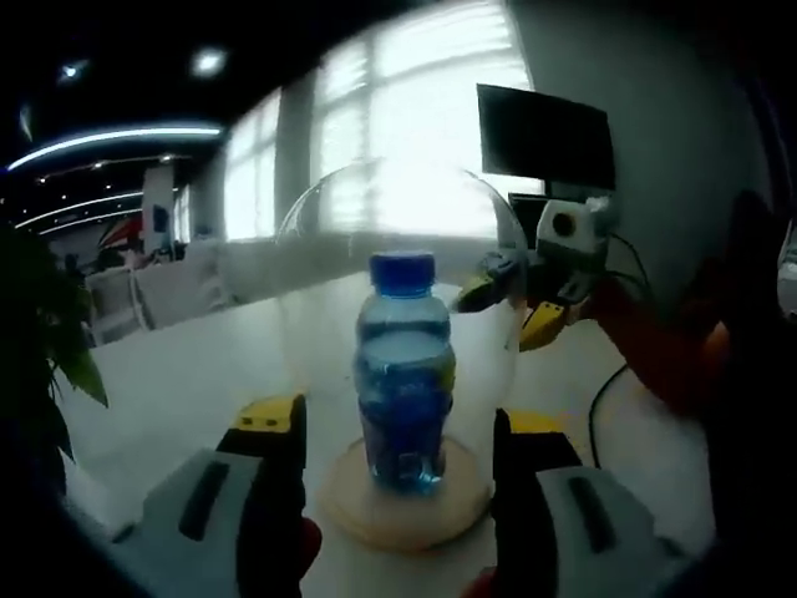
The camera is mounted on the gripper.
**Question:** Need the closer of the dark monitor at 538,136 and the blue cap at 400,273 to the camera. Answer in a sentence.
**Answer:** Of the two, the dark monitor at 538,136 and the blue cap at 400,273, the one nearest the camera is the blue cap.

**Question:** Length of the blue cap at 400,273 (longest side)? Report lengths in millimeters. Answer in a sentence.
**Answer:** The true length of the blue cap at 400,273, not its pixel size, is 37 millimetres.

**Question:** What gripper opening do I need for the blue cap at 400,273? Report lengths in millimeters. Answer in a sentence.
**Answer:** Edge to edge, the blue cap at 400,273 spans 25 millimetres.

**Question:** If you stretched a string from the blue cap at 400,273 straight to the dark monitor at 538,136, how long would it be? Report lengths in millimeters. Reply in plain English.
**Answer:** Straight-line distance, the blue cap at 400,273 to the dark monitor at 538,136: 1001 millimetres.

